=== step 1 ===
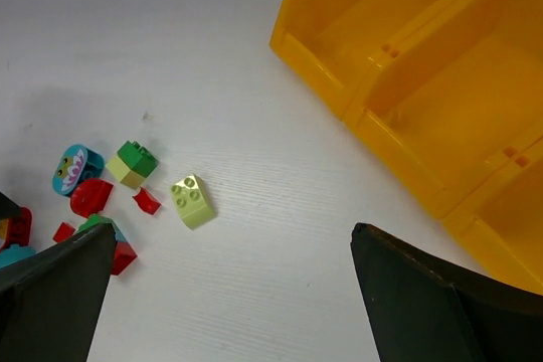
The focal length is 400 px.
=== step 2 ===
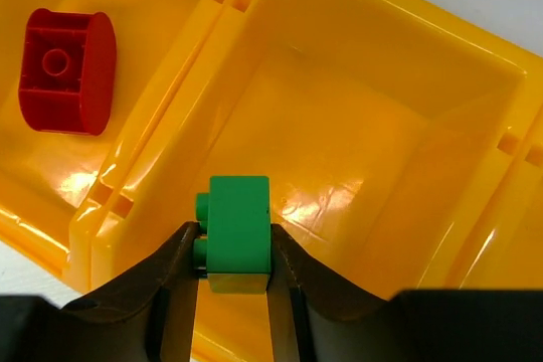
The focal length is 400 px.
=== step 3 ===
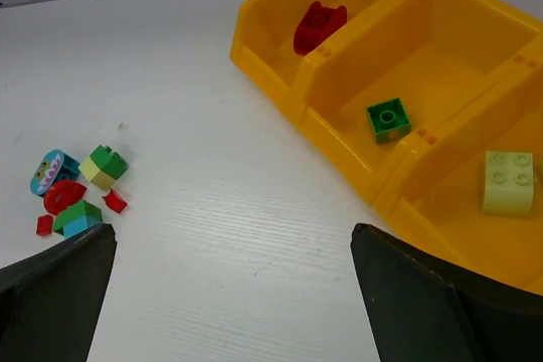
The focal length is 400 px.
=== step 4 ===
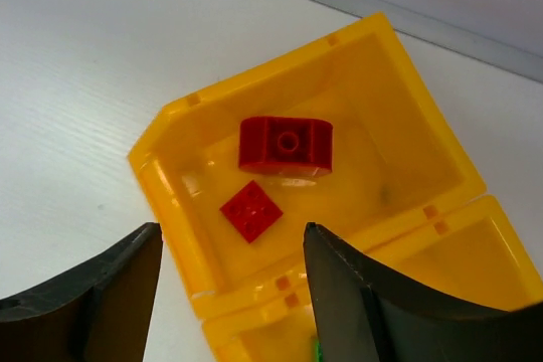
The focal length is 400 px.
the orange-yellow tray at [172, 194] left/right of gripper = left
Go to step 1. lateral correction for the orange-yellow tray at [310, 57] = right
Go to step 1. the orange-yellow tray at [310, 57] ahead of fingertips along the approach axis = 249 mm
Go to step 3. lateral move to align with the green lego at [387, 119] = right: 143 mm
